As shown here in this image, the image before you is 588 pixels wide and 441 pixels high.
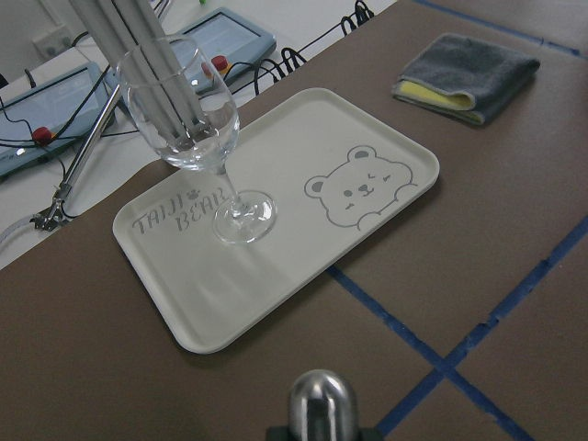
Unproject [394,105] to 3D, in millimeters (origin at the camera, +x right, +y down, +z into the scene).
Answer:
(121, -142, 517)

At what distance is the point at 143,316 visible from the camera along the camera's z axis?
42.8cm

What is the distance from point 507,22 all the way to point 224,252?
0.468m

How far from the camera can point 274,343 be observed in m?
0.380

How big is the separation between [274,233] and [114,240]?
0.195 metres

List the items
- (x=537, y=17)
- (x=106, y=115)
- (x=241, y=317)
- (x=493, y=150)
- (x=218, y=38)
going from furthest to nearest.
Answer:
(x=218, y=38) → (x=106, y=115) → (x=537, y=17) → (x=493, y=150) → (x=241, y=317)

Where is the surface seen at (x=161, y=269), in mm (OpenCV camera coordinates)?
(-142, 50, 456)

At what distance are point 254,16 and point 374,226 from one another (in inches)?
26.61

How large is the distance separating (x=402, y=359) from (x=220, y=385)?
15.7 centimetres

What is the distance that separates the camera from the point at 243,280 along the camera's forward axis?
0.423 m

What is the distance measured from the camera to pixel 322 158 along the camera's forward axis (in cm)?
49.4

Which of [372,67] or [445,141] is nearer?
[445,141]

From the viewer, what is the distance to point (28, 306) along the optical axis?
47.1 cm

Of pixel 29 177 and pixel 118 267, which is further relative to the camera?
pixel 29 177

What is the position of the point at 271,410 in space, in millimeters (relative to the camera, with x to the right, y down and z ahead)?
(-19, 154, 351)

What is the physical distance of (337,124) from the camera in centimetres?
51.9

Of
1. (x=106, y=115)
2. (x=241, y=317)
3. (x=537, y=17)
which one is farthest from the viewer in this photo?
(x=106, y=115)

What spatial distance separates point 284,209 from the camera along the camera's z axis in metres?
0.463

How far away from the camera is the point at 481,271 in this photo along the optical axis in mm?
371

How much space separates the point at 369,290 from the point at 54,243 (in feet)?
1.254

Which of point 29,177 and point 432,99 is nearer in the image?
point 432,99

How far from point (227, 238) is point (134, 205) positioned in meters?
0.143

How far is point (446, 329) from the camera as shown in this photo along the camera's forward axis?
0.351 meters
